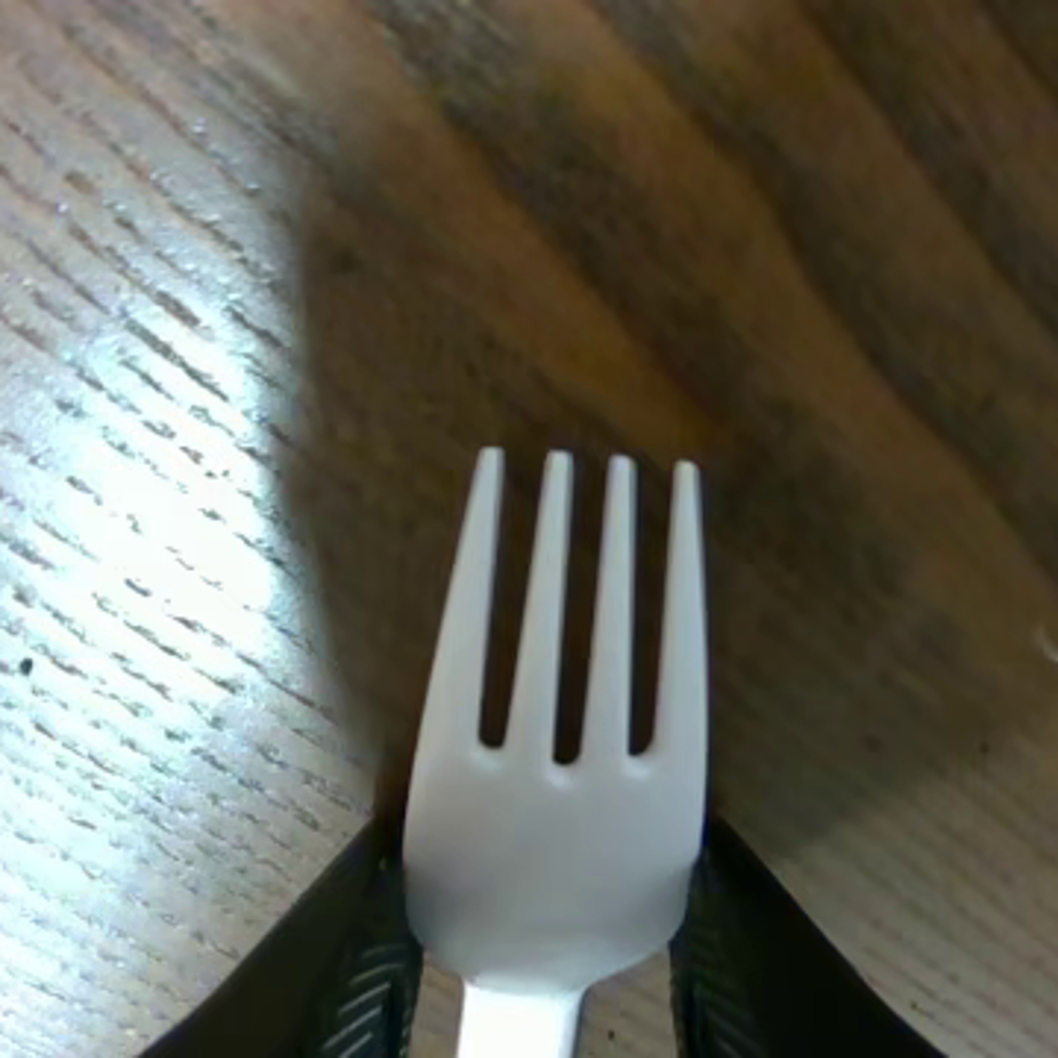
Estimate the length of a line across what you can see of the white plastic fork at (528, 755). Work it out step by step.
Physical span ≈ 2.6 cm
Opposite edges: (417, 750), (705, 765)
Span in the image = √((705 − 417)² + (765 − 750)²) = 288 px
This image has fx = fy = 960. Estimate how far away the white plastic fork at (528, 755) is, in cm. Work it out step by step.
Depth = focal length × physical span ÷ span in the image = 960 × 2.6 ÷ 288 = 8.7 cm
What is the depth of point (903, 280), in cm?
7.1
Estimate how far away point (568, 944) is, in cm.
8.6
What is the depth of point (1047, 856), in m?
0.097
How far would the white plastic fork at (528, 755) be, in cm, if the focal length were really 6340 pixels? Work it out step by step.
Depth = focal length × physical span ÷ span in the image = 6340 × 2.6 ÷ 288 = 57.2 cm
